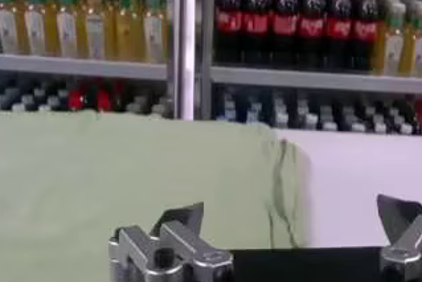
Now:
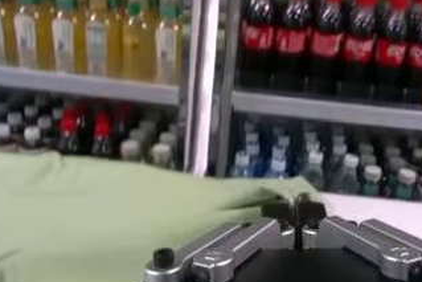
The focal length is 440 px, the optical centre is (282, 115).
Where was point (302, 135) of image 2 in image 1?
[271, 101]
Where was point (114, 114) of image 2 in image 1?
[112, 92]
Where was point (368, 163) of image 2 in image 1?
[326, 120]
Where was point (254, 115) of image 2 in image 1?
[230, 86]
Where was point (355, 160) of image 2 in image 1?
[315, 119]
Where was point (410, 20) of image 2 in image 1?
[354, 0]
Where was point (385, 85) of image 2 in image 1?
[335, 55]
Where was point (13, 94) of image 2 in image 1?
[21, 80]
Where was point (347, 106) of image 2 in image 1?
[305, 74]
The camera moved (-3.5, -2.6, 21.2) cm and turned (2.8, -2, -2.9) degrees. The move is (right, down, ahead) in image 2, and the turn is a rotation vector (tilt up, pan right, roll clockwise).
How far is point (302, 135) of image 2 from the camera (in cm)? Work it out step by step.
Match in image 1: (271, 101)
Lens distortion: small
With the camera's turn undone = (271, 101) rotated by (-2.8, 2, 2.9) degrees = (287, 122)
Parallax in x = 287 - 302 = -15 px
Pixels from centre = 287 - 282 = 5 px
Depth = (focal length * move right - pixels from centre * move ahead) / parallax = (440 * (-3.5) - 5 * 21.2) / (-15) = (-1540 - 106) / (-15) = -1646 / (-15) = 109.7 cm
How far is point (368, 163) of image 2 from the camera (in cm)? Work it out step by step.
Match in image 1: (326, 120)
Lens distortion: small
With the camera's turn undone = (326, 120) rotated by (-2.8, 2, 2.9) degrees = (341, 144)
Parallax in x = 341 - 368 = -27 px
Pixels from centre = 341 - 282 = 59 px
Depth = (focal length * move right - pixels from centre * move ahead) / parallax = (440 * (-3.5) - 59 * 21.2) / (-27) = (-1540 - 1250.8) / (-27) = -2790.8 / (-27) = 103.4 cm
